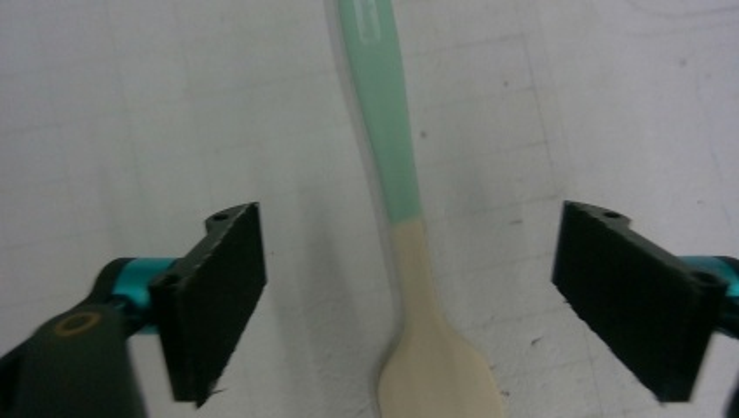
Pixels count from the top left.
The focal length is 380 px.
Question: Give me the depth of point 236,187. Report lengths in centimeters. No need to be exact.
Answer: 13cm

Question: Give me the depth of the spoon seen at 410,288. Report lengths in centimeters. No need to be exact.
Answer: 13cm

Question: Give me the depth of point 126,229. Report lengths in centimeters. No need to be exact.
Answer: 13cm

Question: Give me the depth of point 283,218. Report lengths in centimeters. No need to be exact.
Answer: 13cm

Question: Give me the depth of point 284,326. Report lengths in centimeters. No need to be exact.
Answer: 13cm

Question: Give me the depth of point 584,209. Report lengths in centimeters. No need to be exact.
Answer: 9cm

